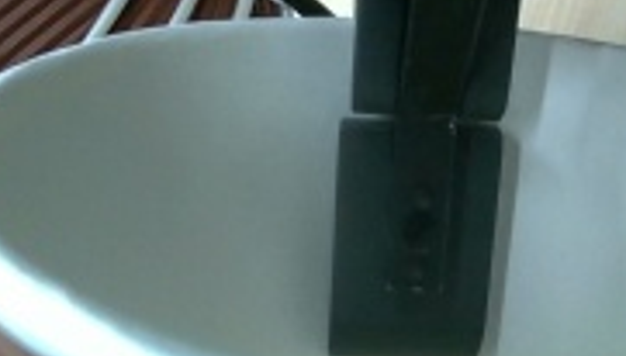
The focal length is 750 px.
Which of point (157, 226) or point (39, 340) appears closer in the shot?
point (39, 340)

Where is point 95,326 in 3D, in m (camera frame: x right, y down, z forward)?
(-0.013, 0.009, 0.047)

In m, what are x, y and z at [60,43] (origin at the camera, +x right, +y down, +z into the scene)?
(-0.058, -0.031, 0.174)

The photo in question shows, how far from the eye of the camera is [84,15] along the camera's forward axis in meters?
0.175

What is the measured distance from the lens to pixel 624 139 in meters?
0.099

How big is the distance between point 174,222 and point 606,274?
0.186ft

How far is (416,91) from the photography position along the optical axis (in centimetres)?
7.2

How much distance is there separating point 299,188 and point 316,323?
0.71 inches

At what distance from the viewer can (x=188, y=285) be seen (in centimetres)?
9.3

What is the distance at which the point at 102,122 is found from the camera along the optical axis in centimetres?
8.7

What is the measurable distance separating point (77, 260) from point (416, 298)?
0.125ft

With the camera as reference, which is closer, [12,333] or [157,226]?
[12,333]

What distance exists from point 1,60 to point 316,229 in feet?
0.347

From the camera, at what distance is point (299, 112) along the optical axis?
0.102m

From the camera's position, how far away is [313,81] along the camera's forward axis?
10.2 centimetres

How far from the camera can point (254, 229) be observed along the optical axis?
0.099 m

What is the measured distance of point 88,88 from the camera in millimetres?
86

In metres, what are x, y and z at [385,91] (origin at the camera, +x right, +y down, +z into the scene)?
(0.007, -0.008, 0.073)

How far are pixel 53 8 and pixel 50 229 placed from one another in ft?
0.354
